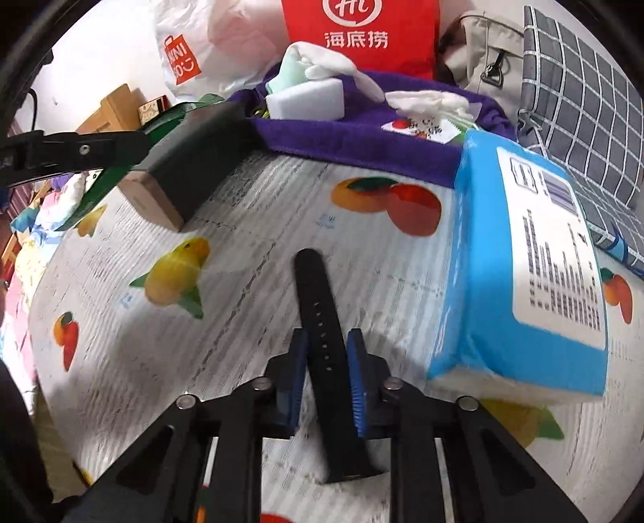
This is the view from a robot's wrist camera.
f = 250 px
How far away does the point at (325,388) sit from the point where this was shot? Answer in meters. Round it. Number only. 0.11
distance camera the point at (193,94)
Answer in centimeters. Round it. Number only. 32
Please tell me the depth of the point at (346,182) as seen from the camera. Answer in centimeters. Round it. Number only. 19
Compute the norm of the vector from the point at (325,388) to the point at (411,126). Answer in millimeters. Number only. 226
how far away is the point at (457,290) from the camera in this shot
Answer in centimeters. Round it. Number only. 9
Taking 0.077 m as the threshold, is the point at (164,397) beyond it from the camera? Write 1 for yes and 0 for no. 1
